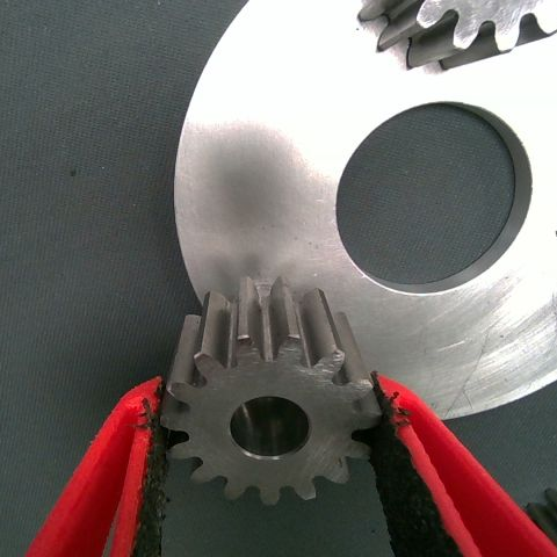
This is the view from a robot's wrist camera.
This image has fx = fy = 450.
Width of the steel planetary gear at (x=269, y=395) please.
4.0 centimetres

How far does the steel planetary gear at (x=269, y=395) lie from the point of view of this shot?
8.2 centimetres

